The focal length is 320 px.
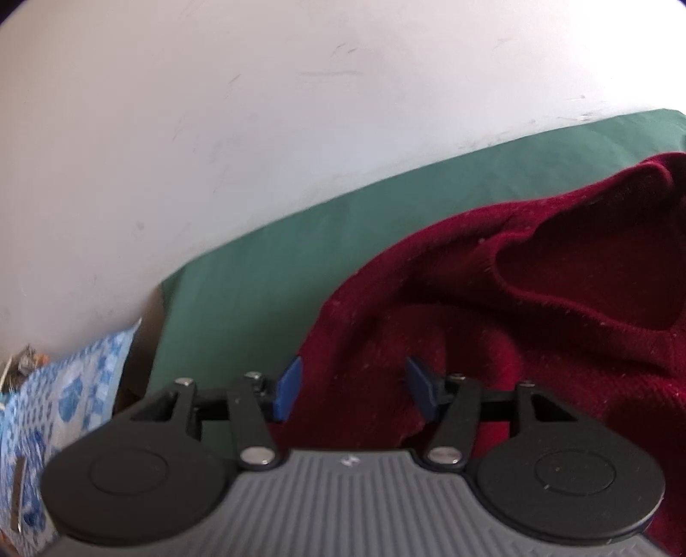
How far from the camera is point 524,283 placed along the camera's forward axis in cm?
17.2

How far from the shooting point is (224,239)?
38.2 cm

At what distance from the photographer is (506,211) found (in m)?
0.17

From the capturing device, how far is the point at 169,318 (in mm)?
324

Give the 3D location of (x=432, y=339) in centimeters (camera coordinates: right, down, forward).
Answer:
(4.7, 3.2, 16.5)

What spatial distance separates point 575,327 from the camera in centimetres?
13.2

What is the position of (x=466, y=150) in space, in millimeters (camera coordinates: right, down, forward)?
(135, -144, 314)

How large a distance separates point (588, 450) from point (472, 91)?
0.33 meters

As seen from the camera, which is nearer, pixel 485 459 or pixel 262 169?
pixel 485 459

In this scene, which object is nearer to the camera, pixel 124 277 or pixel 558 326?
pixel 558 326

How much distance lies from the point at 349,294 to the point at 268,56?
0.24 meters

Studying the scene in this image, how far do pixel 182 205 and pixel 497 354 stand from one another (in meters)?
0.36

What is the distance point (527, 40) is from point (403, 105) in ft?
0.53

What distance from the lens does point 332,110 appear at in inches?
11.12

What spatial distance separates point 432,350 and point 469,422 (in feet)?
0.29

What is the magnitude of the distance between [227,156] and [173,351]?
0.691 feet

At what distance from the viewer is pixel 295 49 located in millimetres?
235

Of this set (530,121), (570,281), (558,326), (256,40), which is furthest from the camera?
(530,121)

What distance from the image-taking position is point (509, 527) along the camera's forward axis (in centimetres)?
3.7

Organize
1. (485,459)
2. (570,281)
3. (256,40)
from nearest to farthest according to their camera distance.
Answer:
(485,459) < (570,281) < (256,40)

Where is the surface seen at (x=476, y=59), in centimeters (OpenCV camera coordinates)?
(13.1, -21.9, 24.0)

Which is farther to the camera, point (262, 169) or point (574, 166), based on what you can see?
point (262, 169)

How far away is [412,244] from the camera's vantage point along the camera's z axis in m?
0.18
